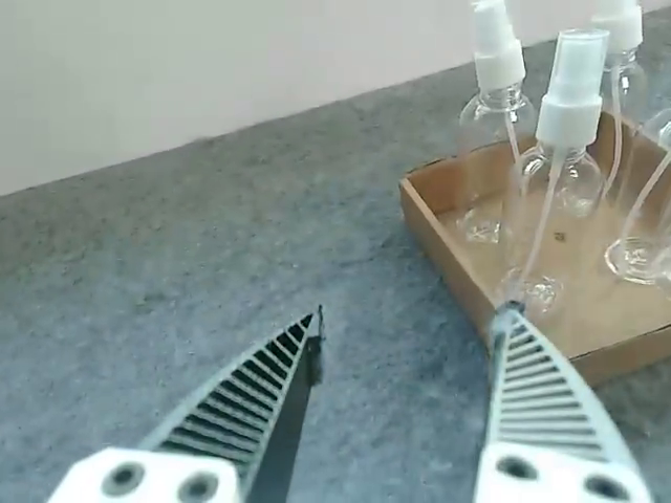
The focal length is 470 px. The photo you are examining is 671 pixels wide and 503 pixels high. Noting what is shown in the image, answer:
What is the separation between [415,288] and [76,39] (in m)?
0.341

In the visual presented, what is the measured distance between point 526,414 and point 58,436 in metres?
0.269

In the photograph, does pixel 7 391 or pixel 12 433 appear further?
pixel 7 391

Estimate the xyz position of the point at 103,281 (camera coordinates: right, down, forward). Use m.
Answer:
(-0.169, 0.022, 0.345)

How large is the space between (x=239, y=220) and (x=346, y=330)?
13.9cm

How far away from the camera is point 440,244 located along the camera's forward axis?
0.267m

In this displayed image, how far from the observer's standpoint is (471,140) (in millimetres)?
261

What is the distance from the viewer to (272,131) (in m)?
0.451

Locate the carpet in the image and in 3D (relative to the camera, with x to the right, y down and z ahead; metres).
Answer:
(158,263), at (-0.130, 0.009, 0.349)

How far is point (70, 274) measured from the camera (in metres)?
0.357

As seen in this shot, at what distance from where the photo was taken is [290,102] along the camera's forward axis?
0.464m

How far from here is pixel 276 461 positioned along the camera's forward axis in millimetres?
93

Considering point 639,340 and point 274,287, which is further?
point 274,287

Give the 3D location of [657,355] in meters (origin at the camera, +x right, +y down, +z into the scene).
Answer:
(0.156, 0.051, 0.230)

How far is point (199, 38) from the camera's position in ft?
1.345

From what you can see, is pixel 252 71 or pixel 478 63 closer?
pixel 478 63

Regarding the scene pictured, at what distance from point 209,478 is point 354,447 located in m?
0.172

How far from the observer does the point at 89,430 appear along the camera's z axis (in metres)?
0.263
